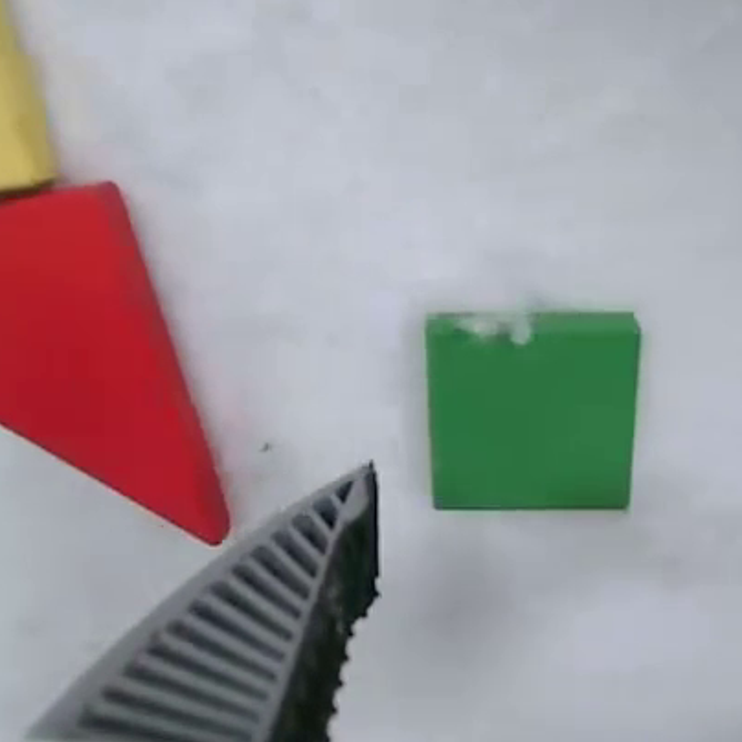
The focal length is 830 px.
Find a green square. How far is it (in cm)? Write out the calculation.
Location: (533, 410)
Opposite edges: (428, 410), (636, 410)
Apparent span = 636 - 428 = 208 px
Real span ~ 3.5 cm
Distance = focal length * real span / apparent span = 830 * 3.5 / 208 = 14.0 cm
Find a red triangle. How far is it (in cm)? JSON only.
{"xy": [44, 340], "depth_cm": 14.2}
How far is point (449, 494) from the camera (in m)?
0.15
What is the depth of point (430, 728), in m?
0.18
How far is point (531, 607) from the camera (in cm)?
16.7
